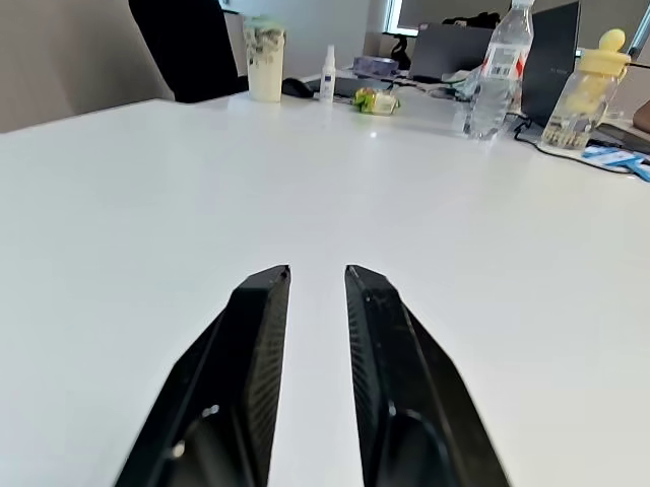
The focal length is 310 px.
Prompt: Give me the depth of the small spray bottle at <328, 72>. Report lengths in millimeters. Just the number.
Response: 682

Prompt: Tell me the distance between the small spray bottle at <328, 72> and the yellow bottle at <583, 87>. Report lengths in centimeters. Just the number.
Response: 47.7

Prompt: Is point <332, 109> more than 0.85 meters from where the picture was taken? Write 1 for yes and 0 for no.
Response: 0

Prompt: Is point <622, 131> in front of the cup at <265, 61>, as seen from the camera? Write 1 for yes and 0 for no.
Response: 0

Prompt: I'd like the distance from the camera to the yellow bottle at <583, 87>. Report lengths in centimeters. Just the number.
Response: 51.5

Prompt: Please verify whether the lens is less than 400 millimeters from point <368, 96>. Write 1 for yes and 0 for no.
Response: 0

